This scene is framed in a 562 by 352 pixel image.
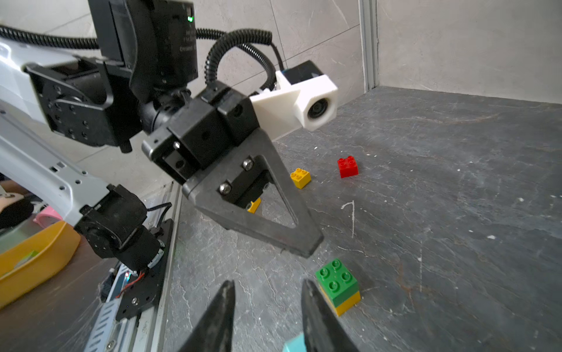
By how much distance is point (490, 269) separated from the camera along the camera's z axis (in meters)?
0.199

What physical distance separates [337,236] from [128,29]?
30.2cm

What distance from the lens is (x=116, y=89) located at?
0.531ft

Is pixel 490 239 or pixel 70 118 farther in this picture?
pixel 490 239

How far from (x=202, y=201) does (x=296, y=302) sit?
0.191 m

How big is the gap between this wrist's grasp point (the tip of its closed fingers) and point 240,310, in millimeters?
200

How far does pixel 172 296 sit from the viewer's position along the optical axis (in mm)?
312

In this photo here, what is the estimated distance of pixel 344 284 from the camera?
0.200m

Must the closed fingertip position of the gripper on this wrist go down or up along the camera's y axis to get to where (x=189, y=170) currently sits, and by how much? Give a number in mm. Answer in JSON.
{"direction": "up", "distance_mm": 54}

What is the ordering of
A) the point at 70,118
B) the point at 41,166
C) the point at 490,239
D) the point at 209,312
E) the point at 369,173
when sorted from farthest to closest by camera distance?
the point at 369,173, the point at 41,166, the point at 490,239, the point at 70,118, the point at 209,312

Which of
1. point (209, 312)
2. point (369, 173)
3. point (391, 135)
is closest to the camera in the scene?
point (209, 312)

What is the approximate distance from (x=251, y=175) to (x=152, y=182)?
632 mm

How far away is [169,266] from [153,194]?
1.115ft

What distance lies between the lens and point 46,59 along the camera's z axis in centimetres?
16.6

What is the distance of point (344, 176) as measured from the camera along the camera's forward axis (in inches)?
14.76

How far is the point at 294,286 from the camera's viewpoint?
0.255m

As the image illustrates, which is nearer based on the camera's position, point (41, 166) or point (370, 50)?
point (41, 166)

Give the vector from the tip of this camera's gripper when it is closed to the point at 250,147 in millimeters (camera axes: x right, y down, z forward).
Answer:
(-14, -69, 38)

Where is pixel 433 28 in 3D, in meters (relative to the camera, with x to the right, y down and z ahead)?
(0.393, -0.331, 0.475)

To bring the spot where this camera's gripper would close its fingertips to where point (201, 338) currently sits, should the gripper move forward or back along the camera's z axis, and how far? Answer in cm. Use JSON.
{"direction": "back", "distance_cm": 3.4}

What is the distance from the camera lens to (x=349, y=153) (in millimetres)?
429

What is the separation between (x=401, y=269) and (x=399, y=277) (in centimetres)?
1.1

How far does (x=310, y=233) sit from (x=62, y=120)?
0.728 ft

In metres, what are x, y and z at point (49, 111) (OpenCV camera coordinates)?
(-0.187, -0.051, 0.166)

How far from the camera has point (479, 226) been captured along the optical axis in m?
0.232

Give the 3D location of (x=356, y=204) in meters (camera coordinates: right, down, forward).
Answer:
(0.139, 0.043, 0.319)

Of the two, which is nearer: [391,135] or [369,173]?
[369,173]
